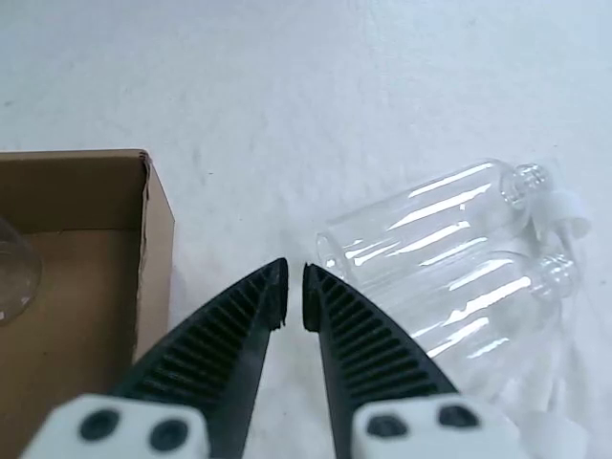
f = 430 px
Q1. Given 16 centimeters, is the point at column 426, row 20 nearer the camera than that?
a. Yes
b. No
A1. b.

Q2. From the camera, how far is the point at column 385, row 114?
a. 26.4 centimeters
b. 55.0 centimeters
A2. a.

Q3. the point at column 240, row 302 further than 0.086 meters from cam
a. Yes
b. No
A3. a.

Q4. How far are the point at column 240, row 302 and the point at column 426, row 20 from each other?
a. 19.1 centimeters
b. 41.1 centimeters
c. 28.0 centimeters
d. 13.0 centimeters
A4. c.

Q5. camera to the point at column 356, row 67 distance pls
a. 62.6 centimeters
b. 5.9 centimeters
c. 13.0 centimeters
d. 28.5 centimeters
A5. d.

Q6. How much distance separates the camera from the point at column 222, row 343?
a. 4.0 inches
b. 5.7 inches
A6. a.

